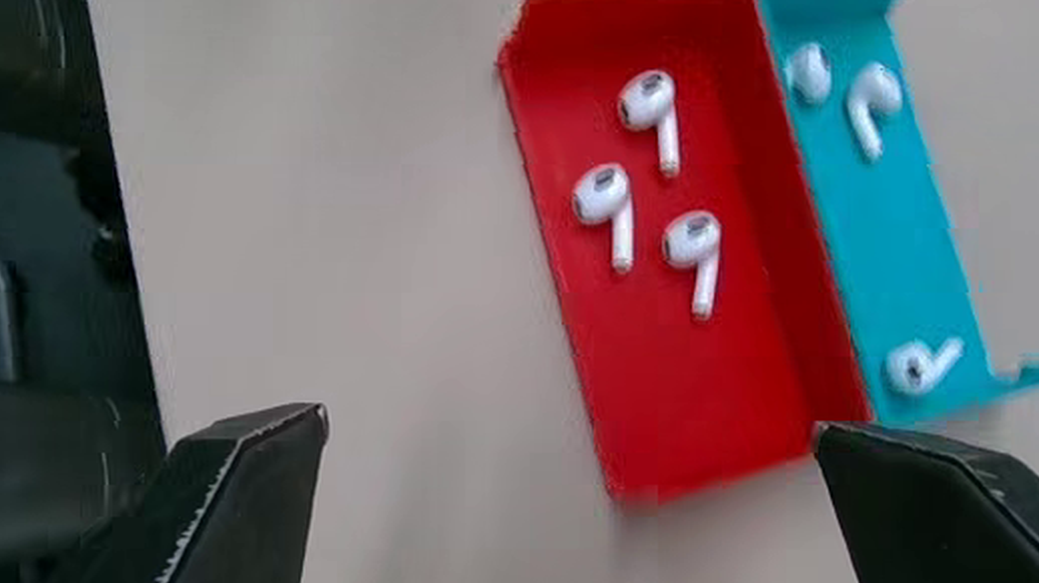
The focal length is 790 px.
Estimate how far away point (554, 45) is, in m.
0.242
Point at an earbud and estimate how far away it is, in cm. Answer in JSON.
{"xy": [646, 97], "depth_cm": 24.2}
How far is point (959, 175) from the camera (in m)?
0.280
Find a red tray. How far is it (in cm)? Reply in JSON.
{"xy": [697, 403], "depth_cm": 24.4}
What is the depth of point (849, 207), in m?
0.266
